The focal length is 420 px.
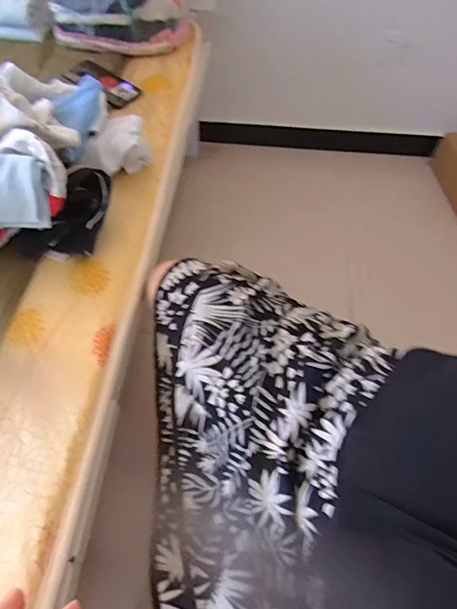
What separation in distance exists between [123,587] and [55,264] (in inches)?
24.52

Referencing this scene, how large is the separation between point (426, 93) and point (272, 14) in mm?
448

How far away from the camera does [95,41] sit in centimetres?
87.0

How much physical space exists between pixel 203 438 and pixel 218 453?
0.028 m

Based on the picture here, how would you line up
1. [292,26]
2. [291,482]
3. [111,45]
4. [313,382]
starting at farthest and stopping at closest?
[292,26], [111,45], [313,382], [291,482]

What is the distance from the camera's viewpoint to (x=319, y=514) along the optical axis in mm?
386

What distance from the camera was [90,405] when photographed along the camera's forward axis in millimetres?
509

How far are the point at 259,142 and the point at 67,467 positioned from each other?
117.0 cm

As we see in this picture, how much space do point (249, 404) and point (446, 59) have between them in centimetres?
92.0

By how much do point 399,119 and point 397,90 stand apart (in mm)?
112

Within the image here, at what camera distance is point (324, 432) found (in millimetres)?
439

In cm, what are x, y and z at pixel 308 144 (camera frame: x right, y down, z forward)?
(25.5, -51.2, 133.9)

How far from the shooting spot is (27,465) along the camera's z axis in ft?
1.517

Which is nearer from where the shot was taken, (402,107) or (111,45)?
(111,45)

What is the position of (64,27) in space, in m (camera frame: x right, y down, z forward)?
(-0.349, -0.588, 0.850)

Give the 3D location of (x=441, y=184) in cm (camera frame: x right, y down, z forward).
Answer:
(61.8, -35.0, 124.5)

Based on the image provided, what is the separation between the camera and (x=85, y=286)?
0.604 metres

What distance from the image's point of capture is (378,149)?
52.44 inches

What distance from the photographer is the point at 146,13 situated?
817 millimetres

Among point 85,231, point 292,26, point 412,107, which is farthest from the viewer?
point 412,107

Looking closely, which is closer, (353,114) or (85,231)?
(85,231)

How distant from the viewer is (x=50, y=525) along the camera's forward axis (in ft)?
1.425
